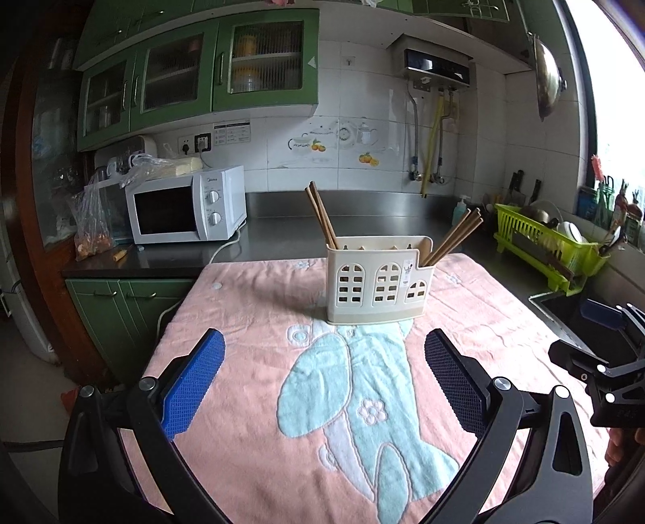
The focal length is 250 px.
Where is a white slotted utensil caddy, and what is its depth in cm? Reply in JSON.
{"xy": [377, 282], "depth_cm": 40.1}
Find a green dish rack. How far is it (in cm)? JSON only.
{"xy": [509, 219], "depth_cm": 73.3}
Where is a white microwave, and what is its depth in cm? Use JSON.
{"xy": [198, 206], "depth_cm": 74.1}
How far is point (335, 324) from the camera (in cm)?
43.2
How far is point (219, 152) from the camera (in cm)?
100.6
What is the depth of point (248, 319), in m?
0.435
